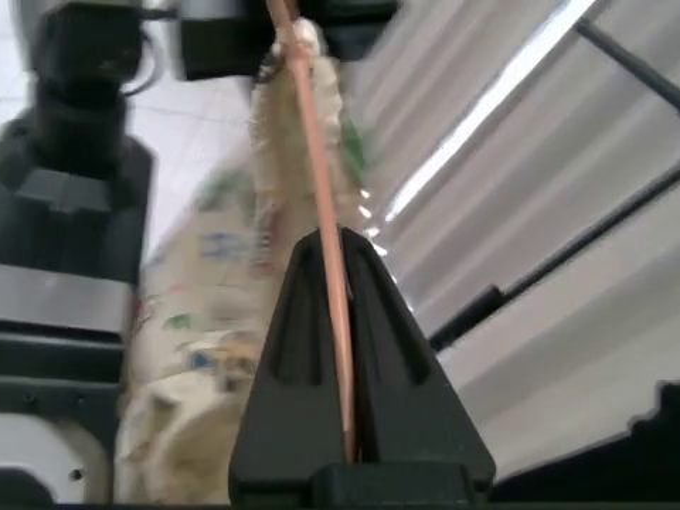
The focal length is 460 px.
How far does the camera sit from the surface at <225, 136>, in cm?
About 200.2 cm.
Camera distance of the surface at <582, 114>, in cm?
About 148.4 cm.
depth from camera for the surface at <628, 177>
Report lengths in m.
About 1.346 m.
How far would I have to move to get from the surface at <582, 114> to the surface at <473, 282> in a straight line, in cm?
About 63.6 cm.
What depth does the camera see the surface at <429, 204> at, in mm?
About 1915 mm.
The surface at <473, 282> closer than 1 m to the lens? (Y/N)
N.
